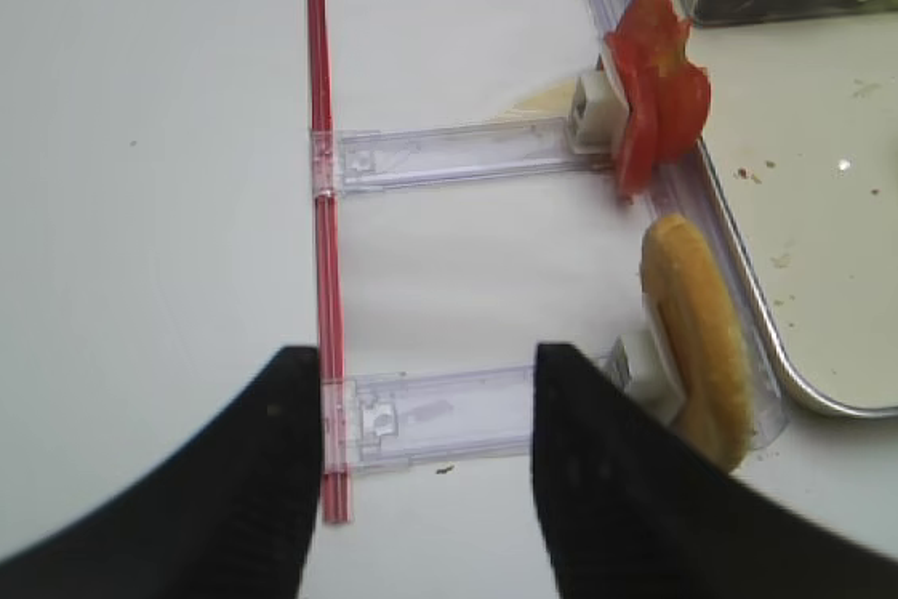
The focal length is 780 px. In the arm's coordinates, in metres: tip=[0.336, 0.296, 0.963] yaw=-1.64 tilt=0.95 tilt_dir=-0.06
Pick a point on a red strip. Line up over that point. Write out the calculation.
Red strip: pixel (327, 228)
Going straight down, the gripper lands at: (425, 596)
Offset right in the picture ≈ -0.047 m
Offset up in the picture ≈ 0.163 m
Picture right, in the arm's axes = (cos(yaw), sin(yaw)) = (cos(-1.64), sin(-1.64)) = (-0.069, -0.998)
Picture up, in the arm's axes = (-sin(yaw), cos(yaw)) = (0.998, -0.069)
Move = offset right × picture right + offset up × picture up = -0.047 × (-0.069, -0.998) + 0.163 × (0.998, -0.069) = (0.166, 0.036) m
New position = tip + move = (0.336, 0.296) + (0.166, 0.036) = (0.502, 0.332) m
Length of the move = √(0.166² + 0.036²) = 0.170 m
Lined up already (within 0.02 m)? 0.170 ≥ 0.02, so no
